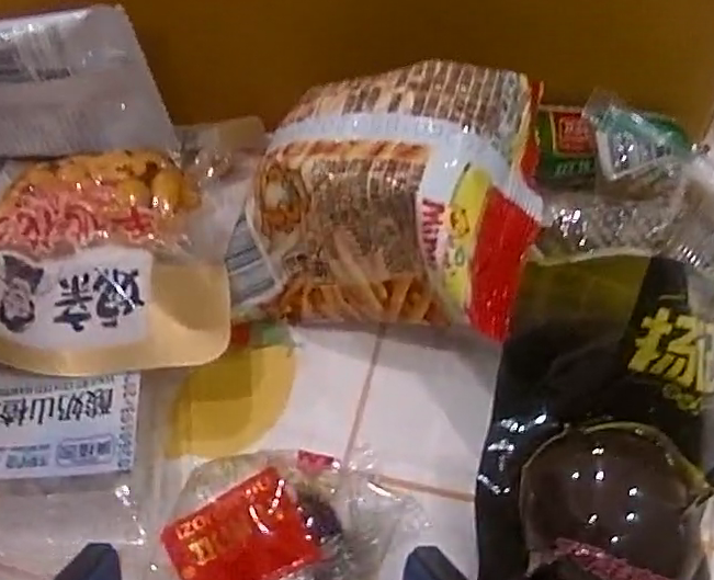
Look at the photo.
Given 90 mm, is the black egg pack @ (616, 464) nearer the camera than that?
No
Out of the spot at (13, 262) and the spot at (686, 377), which one is the farther away?
The spot at (13, 262)
